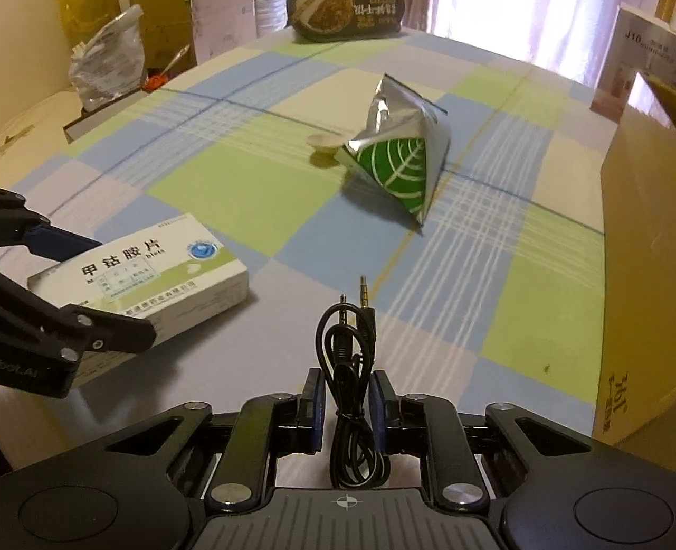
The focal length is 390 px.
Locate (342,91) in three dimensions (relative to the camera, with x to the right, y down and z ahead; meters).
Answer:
(0.004, -0.220, 0.442)

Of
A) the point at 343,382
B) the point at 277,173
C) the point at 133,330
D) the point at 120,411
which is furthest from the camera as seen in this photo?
the point at 277,173

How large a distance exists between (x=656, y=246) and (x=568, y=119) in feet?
1.145

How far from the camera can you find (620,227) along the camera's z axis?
24.8cm

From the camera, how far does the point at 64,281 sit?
0.607ft

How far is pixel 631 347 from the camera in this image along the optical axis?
17.0 cm

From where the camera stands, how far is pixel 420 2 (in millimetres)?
1219

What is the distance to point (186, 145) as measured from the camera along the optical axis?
36.1cm

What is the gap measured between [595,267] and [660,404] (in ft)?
0.562

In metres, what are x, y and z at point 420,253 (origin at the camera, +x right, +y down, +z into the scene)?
(0.057, -0.015, 0.267)

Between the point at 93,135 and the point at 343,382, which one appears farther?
the point at 93,135

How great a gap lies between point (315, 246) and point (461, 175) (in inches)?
6.14

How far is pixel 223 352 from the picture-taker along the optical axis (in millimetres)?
213

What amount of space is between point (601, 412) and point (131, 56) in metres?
1.318

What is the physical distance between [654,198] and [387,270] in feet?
0.615

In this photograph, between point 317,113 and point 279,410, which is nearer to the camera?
point 279,410

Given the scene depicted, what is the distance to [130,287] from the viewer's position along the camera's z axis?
0.625 ft

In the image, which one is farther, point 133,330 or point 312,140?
point 312,140

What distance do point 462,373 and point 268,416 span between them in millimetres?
147

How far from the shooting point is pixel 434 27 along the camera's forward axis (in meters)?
1.275

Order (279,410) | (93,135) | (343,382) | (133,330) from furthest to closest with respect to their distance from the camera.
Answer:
(93,135) → (133,330) → (343,382) → (279,410)

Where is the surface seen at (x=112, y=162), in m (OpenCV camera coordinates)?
(-0.229, -0.115, 0.346)

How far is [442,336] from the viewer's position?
22.3 centimetres
